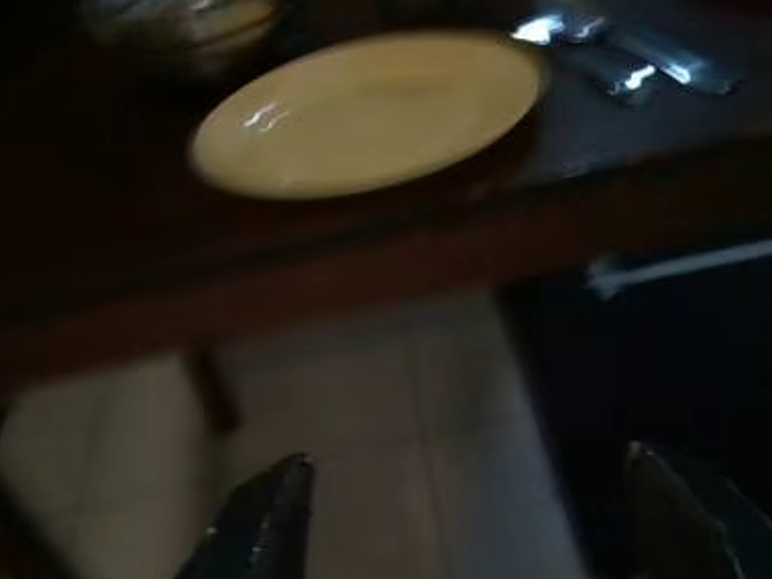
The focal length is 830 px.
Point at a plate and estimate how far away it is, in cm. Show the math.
Position in the image: (369, 113)
Opposite edges: (195, 162), (542, 65)
Apparent size = sqrt((542 - 195)**2 + (162 - 65)**2) = 360 px
True size ~ 21.5 cm
Depth = focal length * true size / apparent size = 830 * 21.5 / 360 = 49.6 cm
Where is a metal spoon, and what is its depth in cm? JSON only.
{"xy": [673, 58], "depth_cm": 48.7}
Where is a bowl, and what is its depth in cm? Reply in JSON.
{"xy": [198, 15], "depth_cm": 54.8}
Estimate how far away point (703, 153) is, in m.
0.417
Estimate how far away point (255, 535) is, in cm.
8.4
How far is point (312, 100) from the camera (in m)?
0.554
